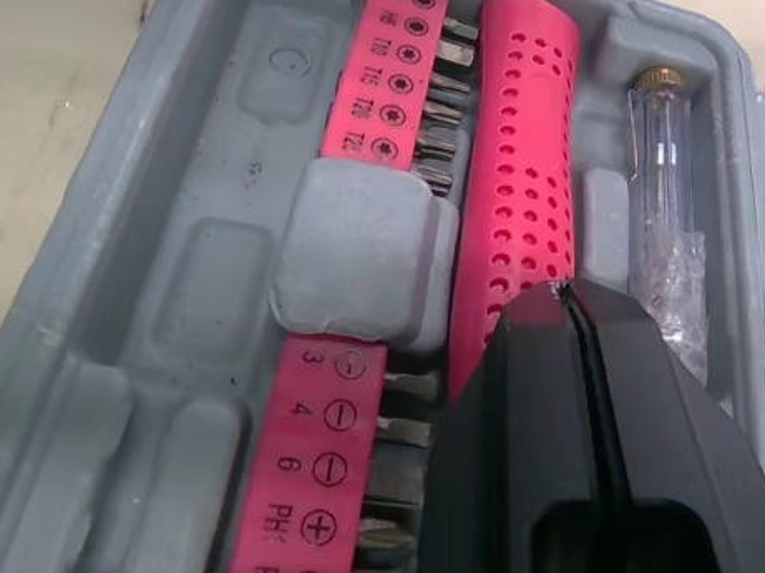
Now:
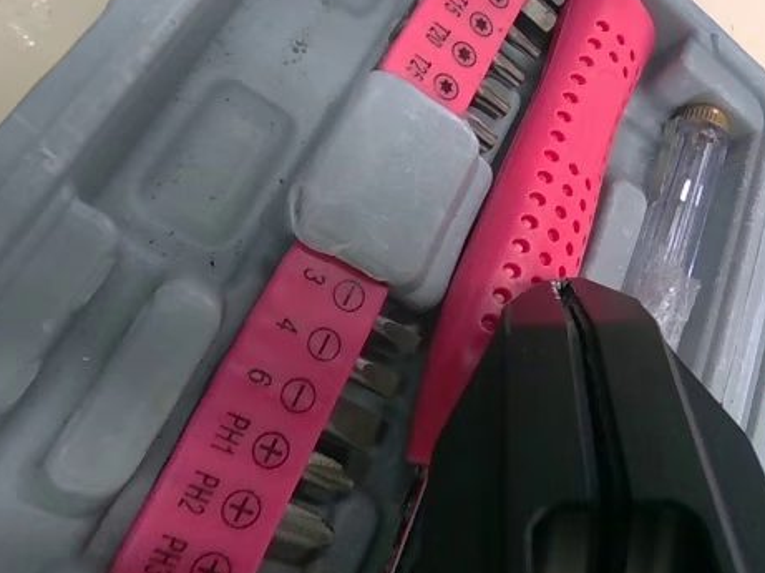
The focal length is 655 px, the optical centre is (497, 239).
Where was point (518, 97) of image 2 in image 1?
[464, 133]
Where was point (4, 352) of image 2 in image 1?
[57, 513]
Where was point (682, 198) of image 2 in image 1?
[660, 162]
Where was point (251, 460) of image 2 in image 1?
[303, 542]
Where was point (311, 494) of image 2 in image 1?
[379, 560]
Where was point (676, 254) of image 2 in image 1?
[669, 217]
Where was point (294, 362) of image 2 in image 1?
[317, 440]
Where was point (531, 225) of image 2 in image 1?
[506, 237]
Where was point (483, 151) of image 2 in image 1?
[442, 193]
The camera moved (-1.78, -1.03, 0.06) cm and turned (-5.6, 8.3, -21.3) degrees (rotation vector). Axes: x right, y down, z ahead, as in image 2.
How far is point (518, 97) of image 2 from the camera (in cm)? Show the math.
Same point in image 1: (464, 133)
Lens distortion: small
Corrected for the turn = (464, 133) rotated by (5.6, -8.3, 21.3) degrees = (423, 43)
Shift in x = 423 − 518 = -95 px
Pixels from centre = 423 − 497 = -74 px
Depth = (focal length × move right − pixels from centre × move ahead) ÷ shift = (655 × (-1.78) − (-74) × 0.06) ÷ (-95) = (-1165.9 − (-4.44)) ÷ (-95) = -1161.46 ÷ (-95) = 12.2 cm
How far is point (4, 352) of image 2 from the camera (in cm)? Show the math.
Same point in image 1: (57, 513)
Lens distortion: too large to triangulate
Depth by eye ≈ 7.2 cm
